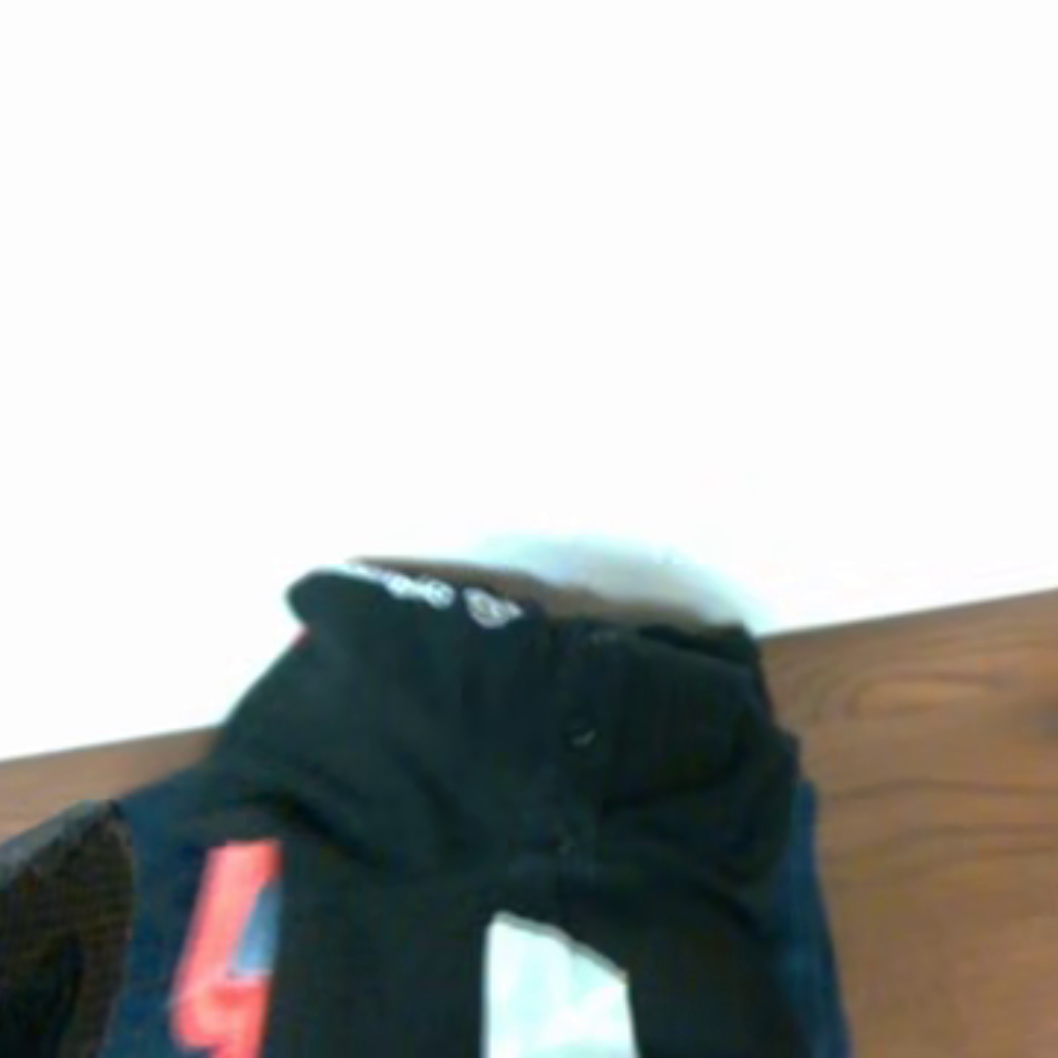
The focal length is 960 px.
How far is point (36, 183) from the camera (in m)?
0.30
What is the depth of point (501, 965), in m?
0.32
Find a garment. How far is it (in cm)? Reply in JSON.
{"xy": [489, 759], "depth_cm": 36.6}
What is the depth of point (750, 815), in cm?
37.4
